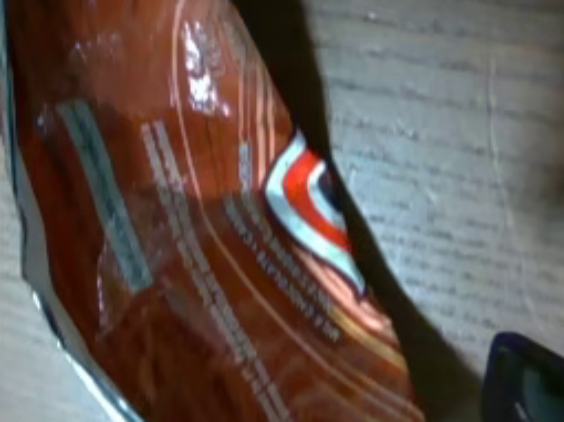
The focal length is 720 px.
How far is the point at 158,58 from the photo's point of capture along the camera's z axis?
4.12 inches

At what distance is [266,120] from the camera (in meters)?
0.112

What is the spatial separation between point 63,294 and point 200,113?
0.034m

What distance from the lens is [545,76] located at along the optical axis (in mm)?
108

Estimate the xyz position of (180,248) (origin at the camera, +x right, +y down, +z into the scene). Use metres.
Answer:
(-0.016, 0.006, 0.111)

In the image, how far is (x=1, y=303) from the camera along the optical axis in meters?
0.147

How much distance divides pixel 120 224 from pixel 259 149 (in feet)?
0.081

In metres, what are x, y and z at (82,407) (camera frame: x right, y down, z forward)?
(-0.044, 0.043, 0.157)

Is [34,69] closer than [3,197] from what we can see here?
Yes

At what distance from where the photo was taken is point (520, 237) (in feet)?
0.396

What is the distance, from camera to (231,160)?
11.2cm

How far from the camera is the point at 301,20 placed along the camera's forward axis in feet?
0.360

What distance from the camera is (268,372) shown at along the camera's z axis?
4.59 inches

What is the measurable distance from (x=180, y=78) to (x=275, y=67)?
0.052ft

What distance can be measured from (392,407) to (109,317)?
4.8 cm

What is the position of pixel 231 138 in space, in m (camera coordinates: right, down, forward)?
(-0.008, -0.011, 0.111)

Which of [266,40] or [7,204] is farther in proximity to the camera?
[7,204]

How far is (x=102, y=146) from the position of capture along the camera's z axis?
4.09 inches

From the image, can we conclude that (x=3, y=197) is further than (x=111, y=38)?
Yes

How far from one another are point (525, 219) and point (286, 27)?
4.7 cm

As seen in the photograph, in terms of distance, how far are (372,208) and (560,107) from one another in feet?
0.102
